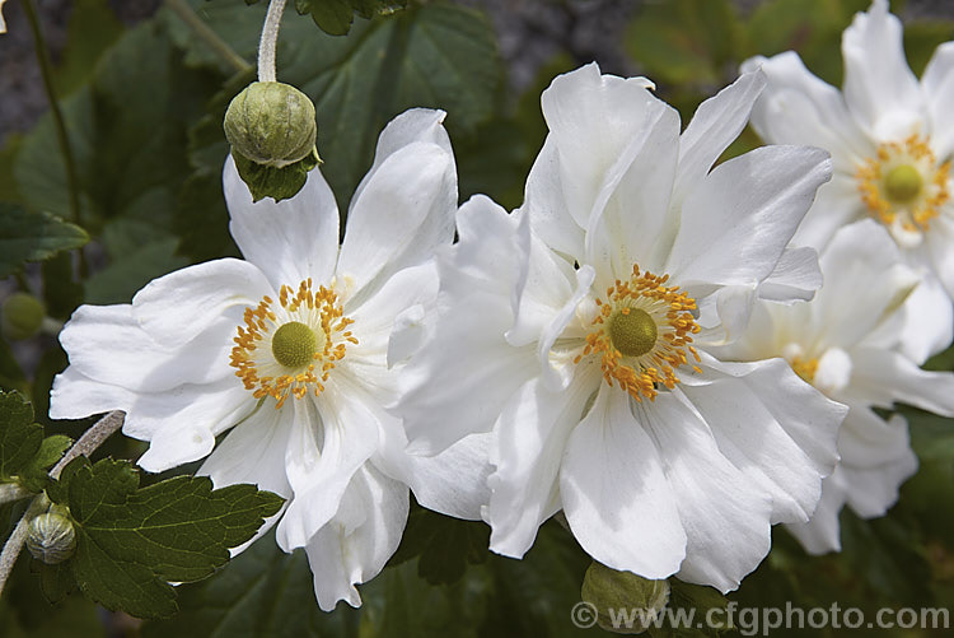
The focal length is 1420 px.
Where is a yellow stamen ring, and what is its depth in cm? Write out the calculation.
Location: (642, 334)
Edges: (634, 397), (653, 274)
Apparent size = sqrt((653 - 634)**2 + (397 - 274)**2) = 124 px
Real size ~ 2.1 cm
Distance from the camera = focal length * real size / apparent size = 1420 * 2.1 / 124 = 24.0 cm
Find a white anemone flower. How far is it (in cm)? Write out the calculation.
Location: (631, 336)
Edges: (627, 80), (639, 573)
Apparent size = sqrt((639 - 627)**2 + (573 - 80)**2) = 493 px
Real size ~ 8.1 cm
Distance from the camera = focal length * real size / apparent size = 1420 * 8.1 / 493 = 23.3 cm
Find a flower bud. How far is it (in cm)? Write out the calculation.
Location: (271, 124)
Edges: (227, 111), (314, 136)
Apparent size = sqrt((314 - 227)**2 + (136 - 111)**2) = 91 px
Real size ~ 1.5 cm
Distance from the camera = focal length * real size / apparent size = 1420 * 1.5 / 91 = 23.4 cm
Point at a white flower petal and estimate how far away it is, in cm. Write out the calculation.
Location: (471, 334)
Edges: (438, 451), (499, 206)
Apparent size = sqrt((499 - 438)**2 + (451 - 206)**2) = 252 px
Real size ~ 3.9 cm
Distance from the camera = focal length * real size / apparent size = 1420 * 3.9 / 252 = 22.0 cm
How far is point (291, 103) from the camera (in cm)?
23.5
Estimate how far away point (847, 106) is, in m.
0.322
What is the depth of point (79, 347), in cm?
24.6
